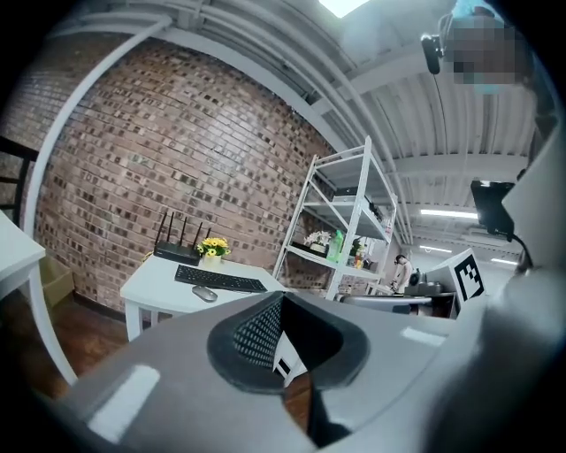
Which one's further back, the point at (294, 258) or the point at (196, 303)?
The point at (294, 258).
How far into the scene is the point at (210, 197), counting from the camera (millimeters)?
862mm.
If I'm looking through this camera, how far away is the point at (370, 223) (millimeters)?
938mm.
What's the distance to the point at (286, 228) from the camera position (millimeters)?
1243mm.
Estimate depth: the point at (274, 287). [millimeters]
791mm.
What distance is the point at (329, 315) from the camera at (millimeters)?
68mm.
